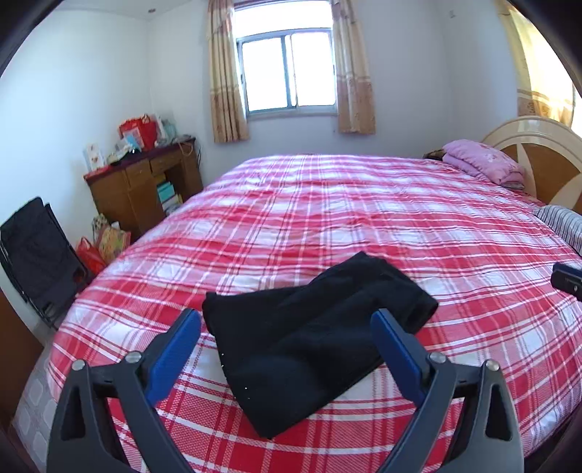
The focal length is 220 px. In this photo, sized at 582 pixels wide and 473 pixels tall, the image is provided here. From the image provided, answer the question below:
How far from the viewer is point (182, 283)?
13.13 inches

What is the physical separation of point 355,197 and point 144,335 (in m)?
0.616

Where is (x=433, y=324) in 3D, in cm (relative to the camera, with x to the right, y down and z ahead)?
(20.2, 10.4, 24.1)

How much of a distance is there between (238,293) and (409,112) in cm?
221.5

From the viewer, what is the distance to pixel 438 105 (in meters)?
1.440

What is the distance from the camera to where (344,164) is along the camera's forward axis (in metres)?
1.003

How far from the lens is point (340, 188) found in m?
0.695

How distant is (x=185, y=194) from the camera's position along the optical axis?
2.018 metres

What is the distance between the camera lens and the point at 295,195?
0.653 metres

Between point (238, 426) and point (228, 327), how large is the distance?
0.110m

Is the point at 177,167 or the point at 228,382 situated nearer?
the point at 228,382

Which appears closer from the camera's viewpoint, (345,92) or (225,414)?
(225,414)

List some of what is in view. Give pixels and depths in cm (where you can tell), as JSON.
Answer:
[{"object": "window", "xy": [287, 69]}, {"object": "wide bed", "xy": [382, 226], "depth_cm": 46.8}]

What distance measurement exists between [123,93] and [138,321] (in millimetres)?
2402

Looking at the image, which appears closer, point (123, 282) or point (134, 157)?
point (123, 282)

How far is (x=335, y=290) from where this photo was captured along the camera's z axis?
27.1 centimetres

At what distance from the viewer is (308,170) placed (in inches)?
36.25

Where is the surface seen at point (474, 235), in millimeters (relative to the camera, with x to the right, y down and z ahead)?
(467, -30, 397)
